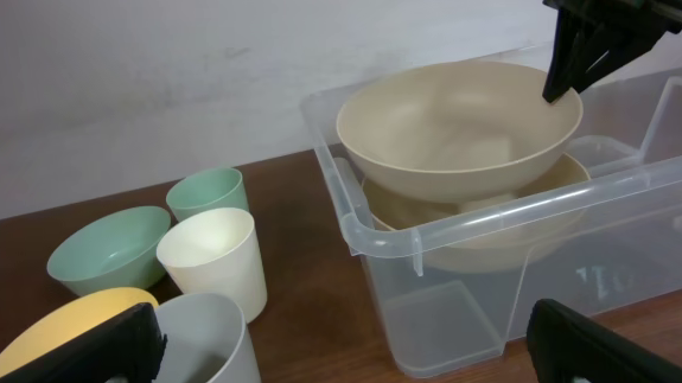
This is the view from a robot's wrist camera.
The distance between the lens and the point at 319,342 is thirty-one centimetres.
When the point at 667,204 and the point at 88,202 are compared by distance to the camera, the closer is the point at 667,204.
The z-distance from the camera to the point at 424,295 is twenty-two centimetres.
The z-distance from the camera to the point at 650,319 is twenty-seven centimetres.
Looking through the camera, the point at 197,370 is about twenty-six centimetres away.
